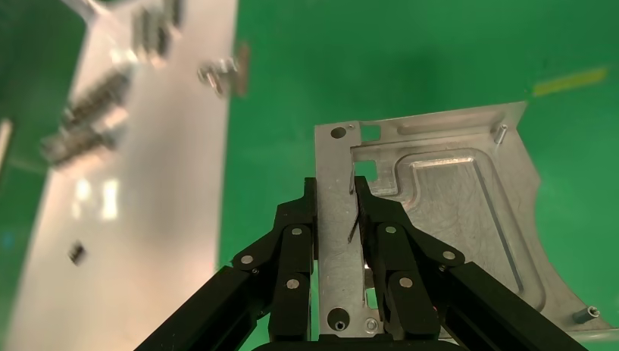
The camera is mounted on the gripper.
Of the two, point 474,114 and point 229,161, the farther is point 229,161.
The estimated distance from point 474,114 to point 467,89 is 10.9 cm.
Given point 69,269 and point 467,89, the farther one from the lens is point 69,269.
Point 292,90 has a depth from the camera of 34.8 cm.
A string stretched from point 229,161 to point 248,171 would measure 2.9 cm.
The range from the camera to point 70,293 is 36.4 cm.
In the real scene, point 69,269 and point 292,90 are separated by 32.7 cm, point to point.
